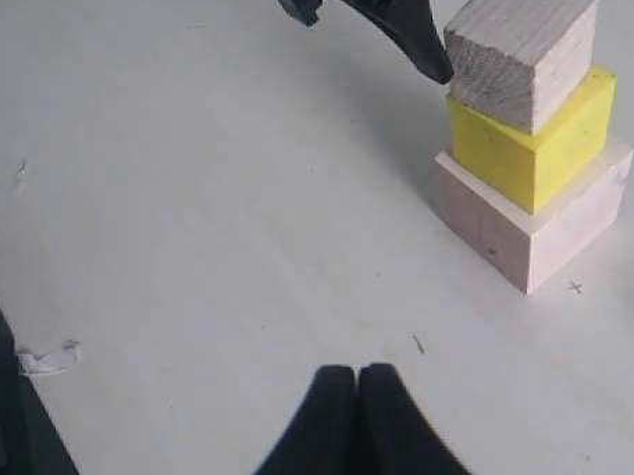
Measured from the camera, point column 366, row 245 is 0.49m away.
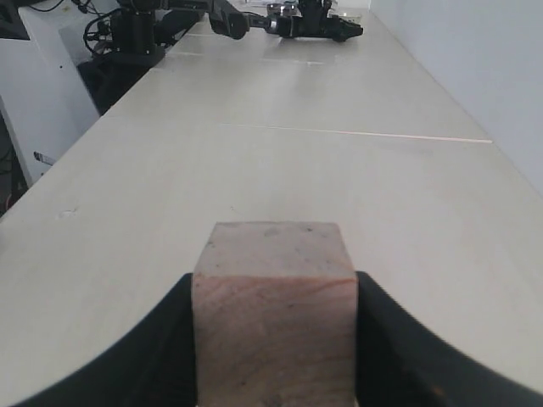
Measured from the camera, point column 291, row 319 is 0.09m away.
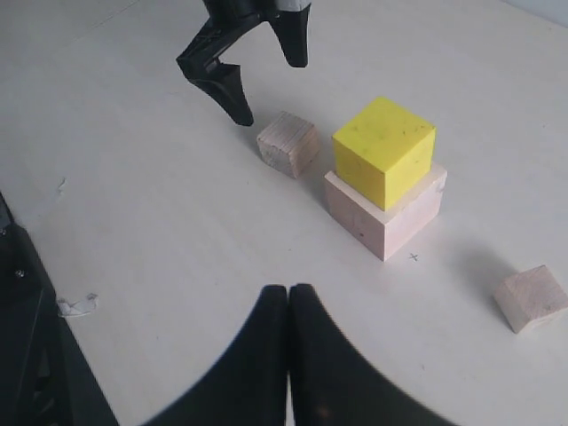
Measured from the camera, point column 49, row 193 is 0.61m away.
